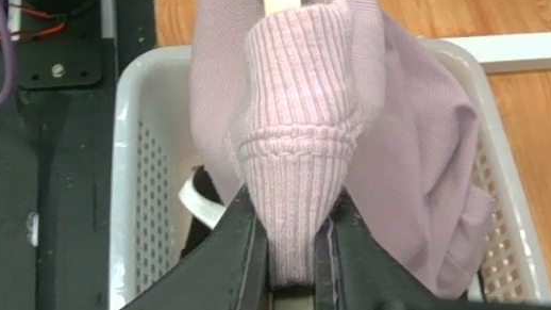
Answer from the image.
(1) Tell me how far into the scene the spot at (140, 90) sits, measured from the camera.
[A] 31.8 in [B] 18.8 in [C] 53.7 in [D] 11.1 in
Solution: [B]
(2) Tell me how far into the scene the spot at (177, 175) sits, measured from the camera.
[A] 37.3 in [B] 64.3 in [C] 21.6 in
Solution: [C]
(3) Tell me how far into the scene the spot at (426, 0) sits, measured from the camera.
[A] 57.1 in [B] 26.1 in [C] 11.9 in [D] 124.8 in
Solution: [B]
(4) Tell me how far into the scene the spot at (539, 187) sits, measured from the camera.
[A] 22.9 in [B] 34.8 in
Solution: [A]
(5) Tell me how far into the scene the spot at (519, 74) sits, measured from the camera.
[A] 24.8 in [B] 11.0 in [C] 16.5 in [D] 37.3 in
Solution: [A]
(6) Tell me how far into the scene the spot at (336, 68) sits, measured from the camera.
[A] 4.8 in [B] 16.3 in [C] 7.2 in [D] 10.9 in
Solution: [A]
